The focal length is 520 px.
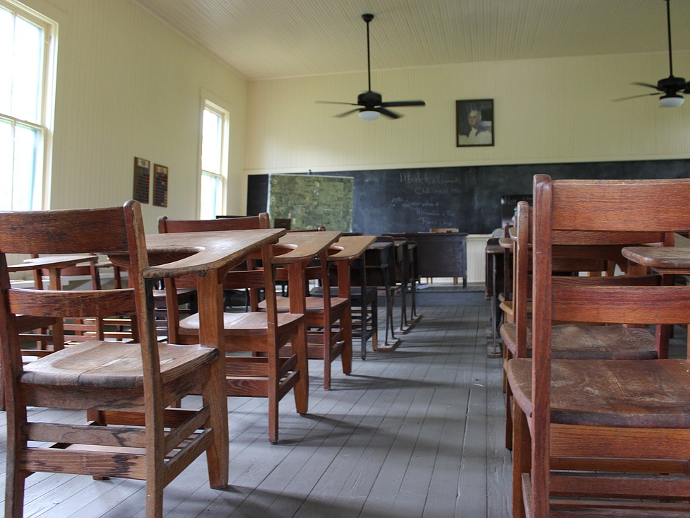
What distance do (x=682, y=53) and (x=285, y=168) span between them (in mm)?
6787

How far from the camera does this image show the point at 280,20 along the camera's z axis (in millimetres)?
7325

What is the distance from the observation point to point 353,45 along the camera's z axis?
8249 mm

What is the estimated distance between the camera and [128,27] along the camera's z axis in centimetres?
655

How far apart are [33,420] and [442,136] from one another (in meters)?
7.90

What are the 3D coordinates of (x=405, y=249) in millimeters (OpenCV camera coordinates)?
(550, -83, 4673)

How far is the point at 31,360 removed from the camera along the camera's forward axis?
286cm

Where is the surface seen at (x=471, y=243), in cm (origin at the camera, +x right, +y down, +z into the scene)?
(214, -26, 873)

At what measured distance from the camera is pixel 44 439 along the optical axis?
1.22 m

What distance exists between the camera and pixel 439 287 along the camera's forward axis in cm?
794

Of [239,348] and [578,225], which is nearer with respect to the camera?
[578,225]

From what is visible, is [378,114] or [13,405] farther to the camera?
[378,114]

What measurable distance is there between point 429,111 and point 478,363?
21.8 feet

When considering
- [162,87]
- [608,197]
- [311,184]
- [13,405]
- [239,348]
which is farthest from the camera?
[311,184]

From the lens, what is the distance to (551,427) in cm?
91

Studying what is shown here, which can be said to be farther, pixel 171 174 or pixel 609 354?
pixel 171 174

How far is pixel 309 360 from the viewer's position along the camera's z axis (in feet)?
11.2

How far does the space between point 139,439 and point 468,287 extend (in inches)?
280

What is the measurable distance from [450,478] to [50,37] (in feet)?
19.5

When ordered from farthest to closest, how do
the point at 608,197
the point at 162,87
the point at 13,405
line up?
1. the point at 162,87
2. the point at 13,405
3. the point at 608,197

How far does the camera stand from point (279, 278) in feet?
9.33

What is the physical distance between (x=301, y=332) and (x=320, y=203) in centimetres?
669

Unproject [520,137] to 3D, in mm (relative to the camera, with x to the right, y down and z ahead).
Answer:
(2943, -2040, 8657)
